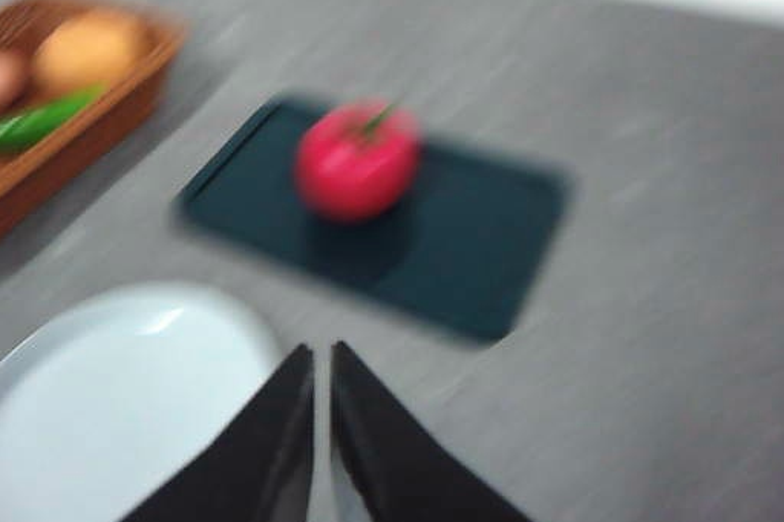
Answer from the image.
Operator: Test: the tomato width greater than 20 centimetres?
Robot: No.
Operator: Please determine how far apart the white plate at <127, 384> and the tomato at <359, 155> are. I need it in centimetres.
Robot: 20.7 centimetres.
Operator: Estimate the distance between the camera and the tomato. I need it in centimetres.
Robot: 46.1 centimetres.
